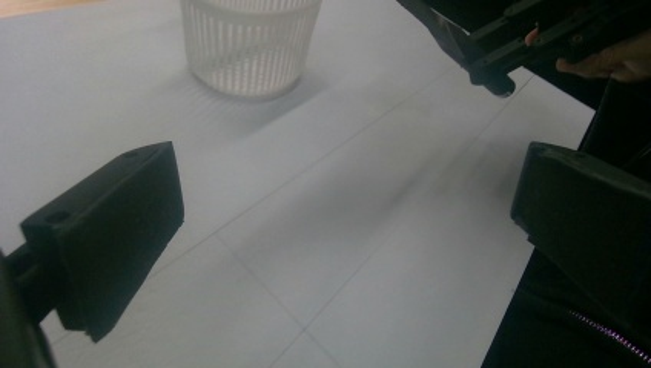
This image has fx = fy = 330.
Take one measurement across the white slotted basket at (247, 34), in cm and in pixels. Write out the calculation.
Real span ~ 11.2 cm
Edge pixels: (186, 48), (307, 48)
Span in pixels = 307 - 186 = 121 px
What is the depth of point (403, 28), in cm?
51.1
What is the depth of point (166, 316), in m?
0.20
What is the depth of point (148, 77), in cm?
31.3
